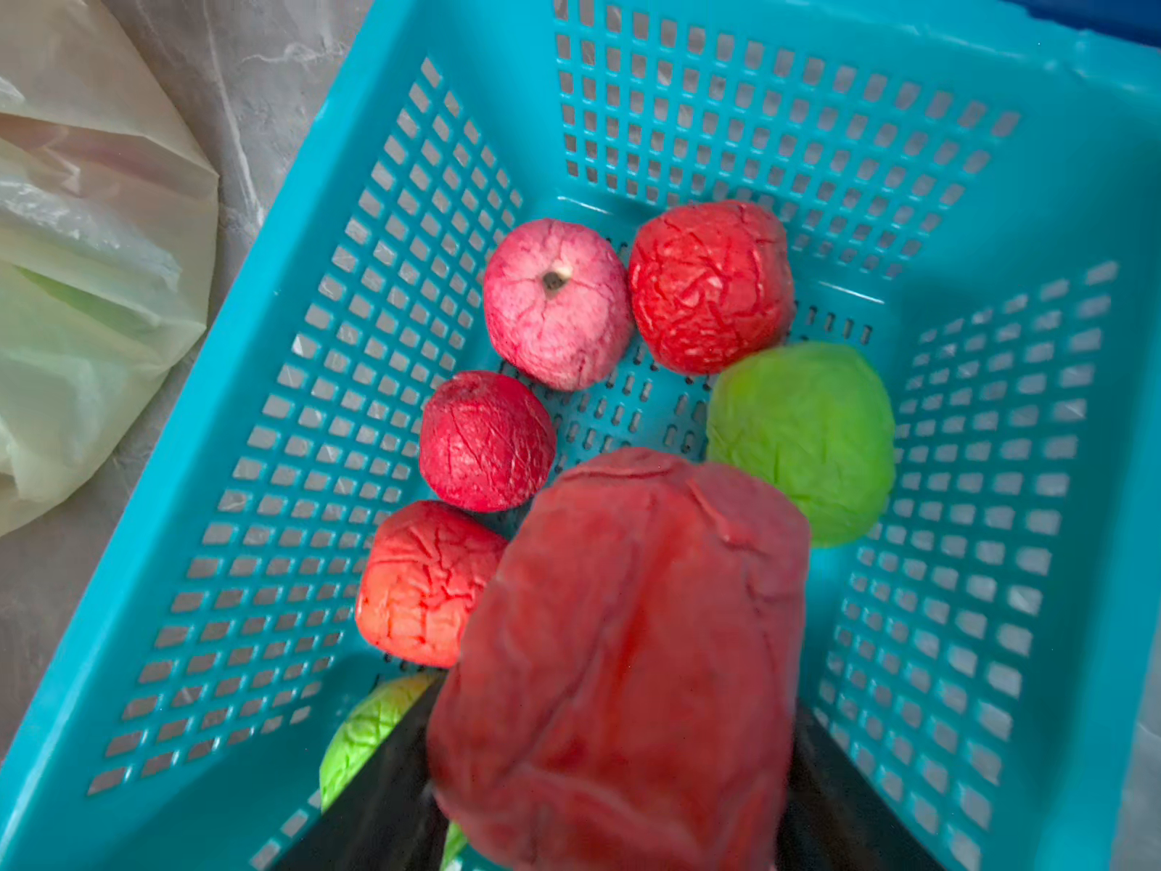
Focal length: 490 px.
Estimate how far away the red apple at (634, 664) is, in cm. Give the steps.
Physical size ~ 5.3 cm
Endpoints: (460, 647), (797, 680)
Size in the image = sqrt((797 - 460)**2 + (680 - 647)**2) = 339 px
Distance from the camera = focal length * physical size / size in the image = 490 * 5.3 / 339 = 7.7 cm
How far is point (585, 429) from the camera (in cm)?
23.7
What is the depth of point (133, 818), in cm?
15.8
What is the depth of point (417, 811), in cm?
7.7
